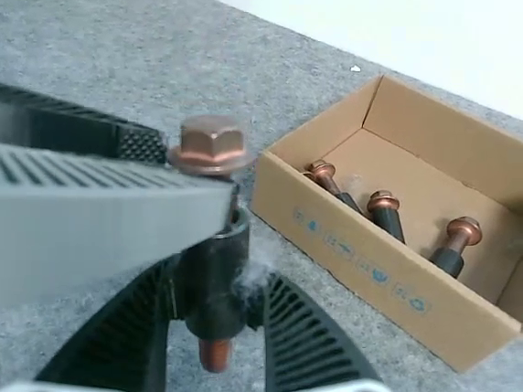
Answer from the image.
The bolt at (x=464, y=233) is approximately 2.1 centimeters in width.
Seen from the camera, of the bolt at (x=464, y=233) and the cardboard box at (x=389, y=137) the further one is the cardboard box.
